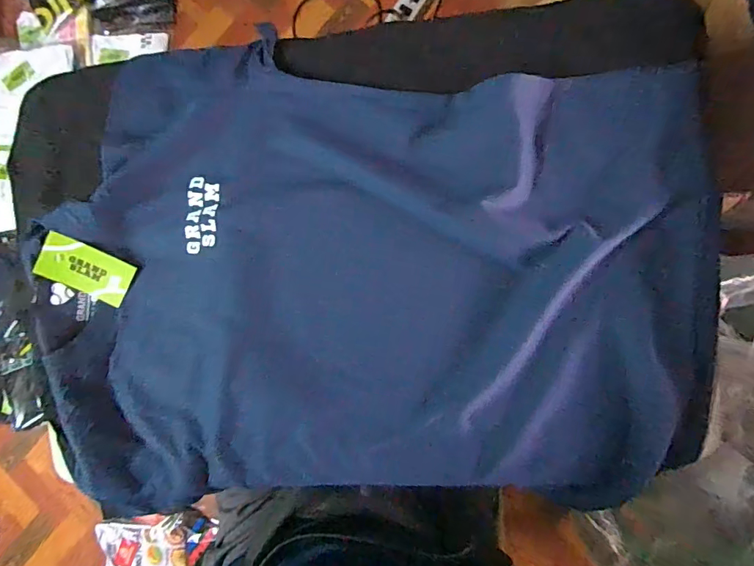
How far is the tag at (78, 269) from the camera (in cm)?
45.3
